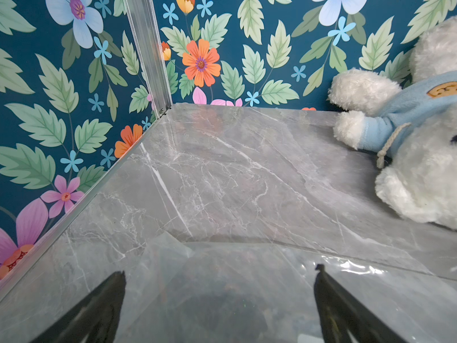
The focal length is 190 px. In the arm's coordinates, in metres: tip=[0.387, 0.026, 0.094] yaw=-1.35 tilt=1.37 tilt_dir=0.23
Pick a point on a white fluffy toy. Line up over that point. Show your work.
White fluffy toy: at (436, 125)
Going straight down, the gripper lands at: (227, 333)
Gap right in the image ≈ 0.213 m
Gap up in the image ≈ 0.130 m
Image right, in the arm's axes = (cos(yaw), sin(yaw)) = (cos(-1.35), sin(-1.35)) = (0.219, -0.976)
Image up, in the arm's axes = (-sin(yaw), cos(yaw)) = (0.976, 0.219)
Move = gap right × image right + gap up × image up = 0.213 × (0.219, -0.976) + 0.130 × (0.976, 0.219) = (0.174, -0.179) m
Goal = tip + move = (0.387, 0.026) + (0.174, -0.179) = (0.561, -0.153) m
Distance to move = √(0.174² + (-0.179)²) = 0.250 m
Lined up already (within 0.02 m)? 0.250 ≥ 0.02, so no
